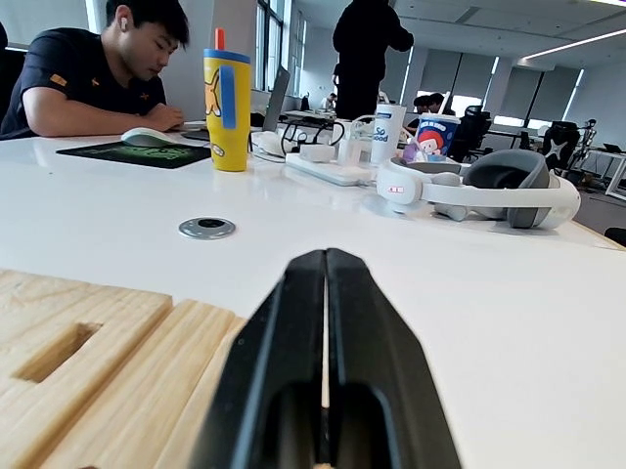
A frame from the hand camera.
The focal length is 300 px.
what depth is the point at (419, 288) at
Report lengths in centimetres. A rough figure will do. I'd estimate 26 cm.
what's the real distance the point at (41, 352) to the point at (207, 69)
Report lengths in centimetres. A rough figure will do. Approximately 53 cm.
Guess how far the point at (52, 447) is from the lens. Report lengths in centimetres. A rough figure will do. It's roughly 10 cm from the lens.
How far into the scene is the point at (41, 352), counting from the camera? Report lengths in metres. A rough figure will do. Approximately 0.13 m.
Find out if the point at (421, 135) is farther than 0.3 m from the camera yes
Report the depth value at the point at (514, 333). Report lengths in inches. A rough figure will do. Roughly 9 in from the viewpoint.
